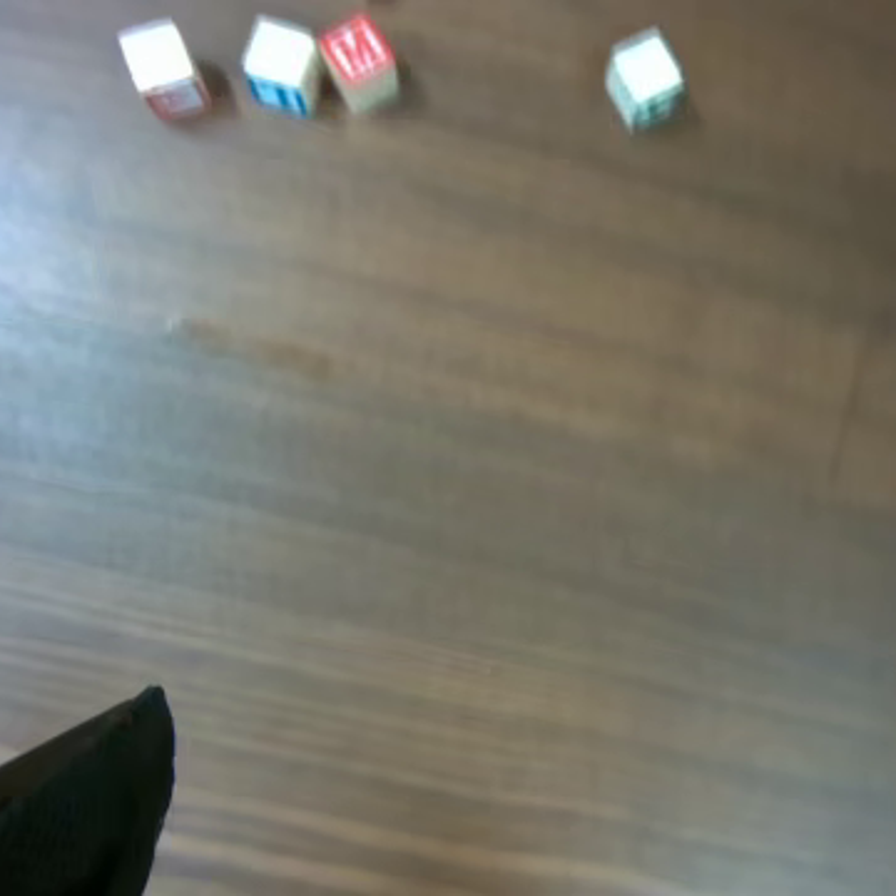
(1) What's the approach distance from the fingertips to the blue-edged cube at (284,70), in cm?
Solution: 39.4 centimeters
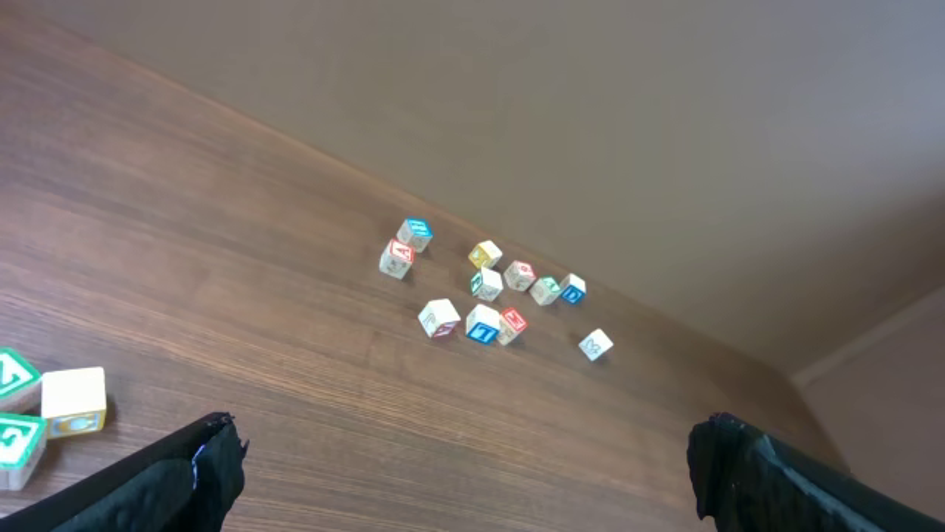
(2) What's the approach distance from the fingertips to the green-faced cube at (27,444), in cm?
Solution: 12.0 centimeters
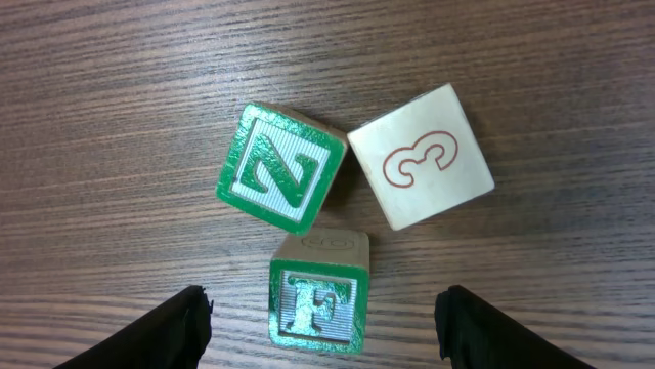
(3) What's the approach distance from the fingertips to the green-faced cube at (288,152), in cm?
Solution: 1.5 centimeters
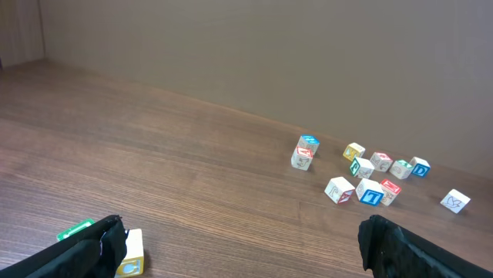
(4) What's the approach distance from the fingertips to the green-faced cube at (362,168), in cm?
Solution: 33.3 centimeters
